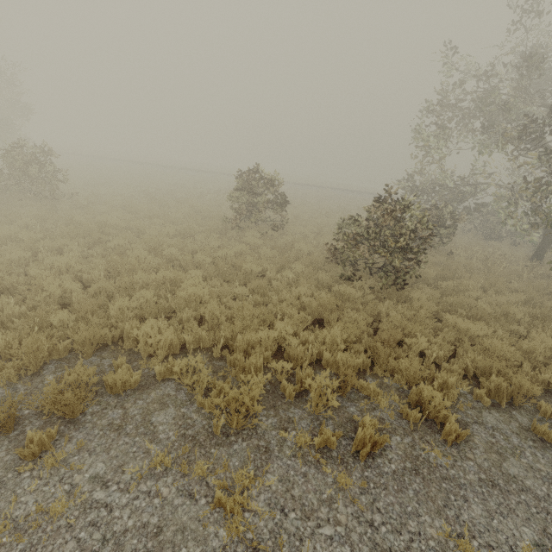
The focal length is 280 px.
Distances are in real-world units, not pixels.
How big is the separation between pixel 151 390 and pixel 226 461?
5.52ft

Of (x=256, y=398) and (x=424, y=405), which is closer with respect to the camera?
(x=256, y=398)

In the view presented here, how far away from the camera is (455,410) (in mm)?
4730

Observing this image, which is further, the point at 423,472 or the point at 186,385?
the point at 186,385

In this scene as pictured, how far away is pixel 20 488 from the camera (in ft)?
9.71

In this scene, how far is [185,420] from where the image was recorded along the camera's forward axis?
3932 millimetres

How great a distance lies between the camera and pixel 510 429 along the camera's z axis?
14.7ft

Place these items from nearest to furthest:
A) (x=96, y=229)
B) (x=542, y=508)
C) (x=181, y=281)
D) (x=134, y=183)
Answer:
(x=542, y=508) → (x=181, y=281) → (x=96, y=229) → (x=134, y=183)

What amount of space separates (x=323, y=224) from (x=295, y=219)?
68.3 inches

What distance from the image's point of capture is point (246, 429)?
12.8 ft

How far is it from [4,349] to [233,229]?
9294 millimetres

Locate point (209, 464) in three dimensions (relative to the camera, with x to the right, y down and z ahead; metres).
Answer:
(-0.83, 2.34, 3.42)

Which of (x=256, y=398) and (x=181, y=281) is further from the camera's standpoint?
(x=181, y=281)

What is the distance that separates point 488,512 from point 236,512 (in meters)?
3.00

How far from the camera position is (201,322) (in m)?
6.52

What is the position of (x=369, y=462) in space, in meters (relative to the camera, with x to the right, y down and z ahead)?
(1.25, 2.49, 3.69)

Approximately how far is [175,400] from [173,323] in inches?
81.4

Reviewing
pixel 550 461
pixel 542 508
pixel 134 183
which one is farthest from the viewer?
pixel 134 183

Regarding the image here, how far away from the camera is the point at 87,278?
7398 mm

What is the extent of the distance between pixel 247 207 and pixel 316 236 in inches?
153

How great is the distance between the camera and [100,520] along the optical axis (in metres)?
2.80

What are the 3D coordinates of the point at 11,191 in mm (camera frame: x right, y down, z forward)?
(-12893, -4101, 13461)

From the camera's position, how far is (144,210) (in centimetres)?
1416
